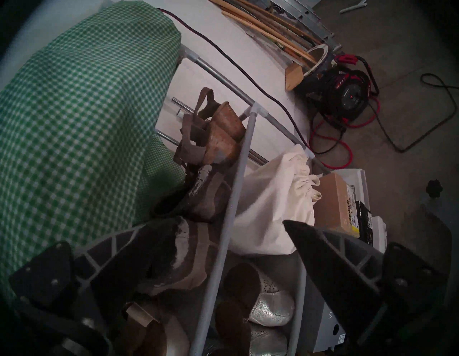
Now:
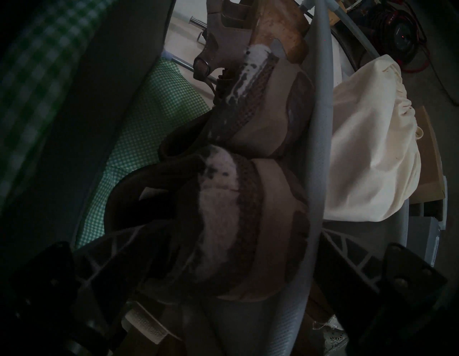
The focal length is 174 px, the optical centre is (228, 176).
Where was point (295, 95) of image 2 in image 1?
[219, 193]
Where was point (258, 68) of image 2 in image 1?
[203, 181]
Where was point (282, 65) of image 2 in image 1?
[214, 179]
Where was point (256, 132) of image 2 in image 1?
[202, 209]
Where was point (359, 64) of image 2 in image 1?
[311, 122]
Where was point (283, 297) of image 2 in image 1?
[208, 284]
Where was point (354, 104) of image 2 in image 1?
[268, 182]
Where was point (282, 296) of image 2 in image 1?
[208, 283]
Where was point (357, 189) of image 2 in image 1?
[267, 234]
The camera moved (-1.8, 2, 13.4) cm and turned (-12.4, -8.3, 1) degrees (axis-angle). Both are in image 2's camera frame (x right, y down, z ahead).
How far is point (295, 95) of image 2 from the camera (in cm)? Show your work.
Match in image 1: (219, 193)
Lens distortion: small
Corrected for the turn = (219, 193) rotated by (12.4, 8.3, -1) degrees = (244, 155)
Disparity in y = 155 - 95 = 60 px
Pixels from centre = 155 - 176 = -21 px
Depth = (focal length * move down - pixels from centre * move ahead) / disparity = (174 * 2 - (-21) * 13.4) / 60 = (348 - (-281.4)) / 60 = 629.4 / 60 = 10.5 cm
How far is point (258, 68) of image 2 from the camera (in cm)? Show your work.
Match in image 1: (203, 181)
Lens distortion: too large to triangulate
Estimated depth ~ 10.0 cm
